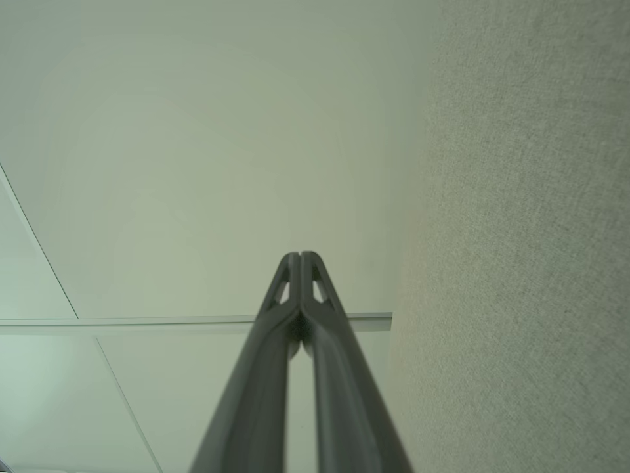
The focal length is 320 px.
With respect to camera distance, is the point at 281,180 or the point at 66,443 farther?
the point at 66,443

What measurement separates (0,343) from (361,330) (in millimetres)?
1073

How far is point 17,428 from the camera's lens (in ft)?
3.560

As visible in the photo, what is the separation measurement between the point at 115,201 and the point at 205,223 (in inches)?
8.01

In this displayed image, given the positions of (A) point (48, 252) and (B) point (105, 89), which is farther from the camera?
(A) point (48, 252)

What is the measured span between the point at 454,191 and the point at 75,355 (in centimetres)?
113.3

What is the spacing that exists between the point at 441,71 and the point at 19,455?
6.169 feet

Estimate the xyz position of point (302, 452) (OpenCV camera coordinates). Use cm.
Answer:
(-4.2, 78.0, 115.8)

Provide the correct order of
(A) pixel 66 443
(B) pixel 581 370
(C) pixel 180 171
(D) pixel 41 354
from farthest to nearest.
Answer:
(A) pixel 66 443
(D) pixel 41 354
(C) pixel 180 171
(B) pixel 581 370

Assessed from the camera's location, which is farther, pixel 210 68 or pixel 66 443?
pixel 66 443

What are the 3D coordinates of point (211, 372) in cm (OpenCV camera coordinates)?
(-32.0, 42.4, 98.5)

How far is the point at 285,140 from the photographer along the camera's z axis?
0.659 m

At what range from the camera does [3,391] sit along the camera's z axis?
983mm

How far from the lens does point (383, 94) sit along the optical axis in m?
0.626

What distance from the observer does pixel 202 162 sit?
66.8cm

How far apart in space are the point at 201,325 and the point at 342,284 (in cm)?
41.4

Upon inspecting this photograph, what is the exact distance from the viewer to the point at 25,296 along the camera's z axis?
0.806m

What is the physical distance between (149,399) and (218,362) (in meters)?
0.305

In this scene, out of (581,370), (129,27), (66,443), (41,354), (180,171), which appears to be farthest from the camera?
(66,443)

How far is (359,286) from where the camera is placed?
0.869m

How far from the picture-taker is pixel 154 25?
53.7 cm

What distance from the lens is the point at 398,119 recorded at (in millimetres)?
650

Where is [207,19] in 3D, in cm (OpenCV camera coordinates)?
(-18.6, -37.6, 53.9)
